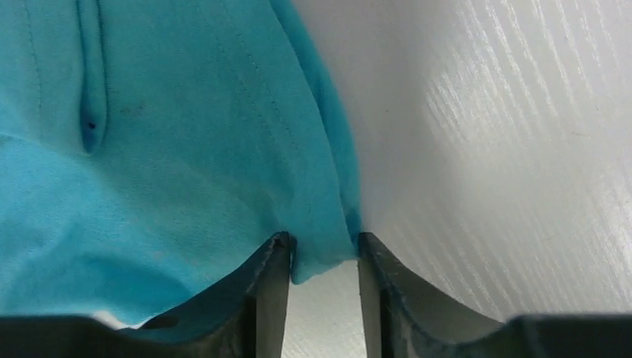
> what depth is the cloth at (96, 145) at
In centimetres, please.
13.8 centimetres
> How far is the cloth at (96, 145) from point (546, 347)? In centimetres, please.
13.9 centimetres
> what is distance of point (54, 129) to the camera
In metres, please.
0.135 metres
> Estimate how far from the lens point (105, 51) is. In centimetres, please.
12.9 centimetres
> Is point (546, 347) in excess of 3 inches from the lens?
No
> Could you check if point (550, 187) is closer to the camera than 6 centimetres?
No
